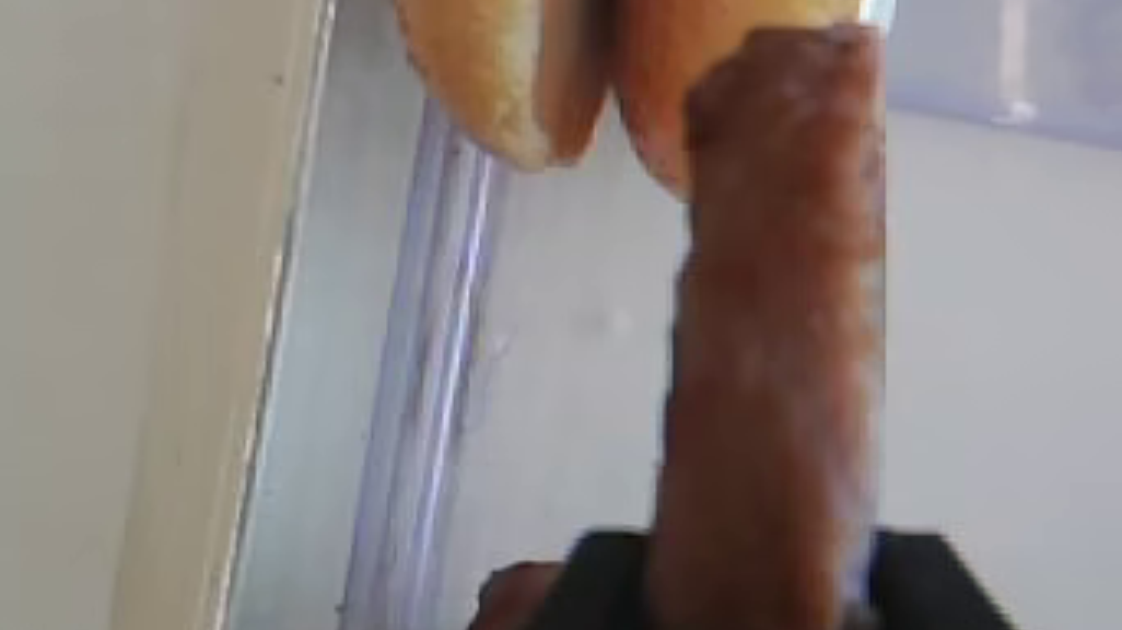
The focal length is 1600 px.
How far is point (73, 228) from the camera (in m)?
0.297
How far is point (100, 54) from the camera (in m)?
0.296
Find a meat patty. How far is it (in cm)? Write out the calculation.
Pixel: (766, 562)
Edges: (647, 571), (863, 574)
Apparent span = √((863 − 647)² + (574 − 571)²) = 216 px
Real span ≈ 1.4 cm
Distance = focal length × real span ÷ apparent span = 1600 × 1.4 ÷ 216 = 10.4 cm
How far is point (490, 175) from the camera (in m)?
0.300
